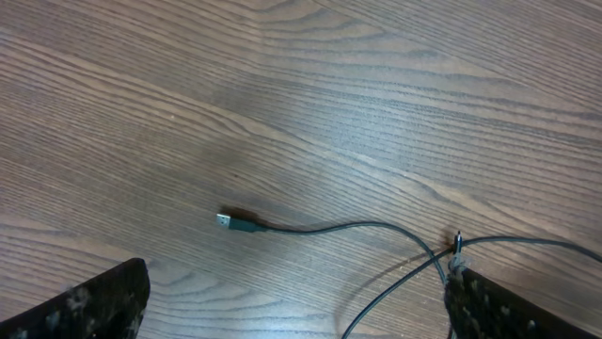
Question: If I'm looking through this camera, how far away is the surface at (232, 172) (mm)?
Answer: Somewhere near 297 mm.

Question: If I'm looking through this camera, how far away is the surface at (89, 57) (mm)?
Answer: Somewhere near 284 mm.

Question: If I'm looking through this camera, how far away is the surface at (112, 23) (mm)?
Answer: Somewhere near 282 mm.

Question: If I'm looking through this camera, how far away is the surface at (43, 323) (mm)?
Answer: Somewhere near 58 mm.

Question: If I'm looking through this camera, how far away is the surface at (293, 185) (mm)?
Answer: Somewhere near 300 mm.

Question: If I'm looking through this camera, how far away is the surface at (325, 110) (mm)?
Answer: Somewhere near 296 mm.

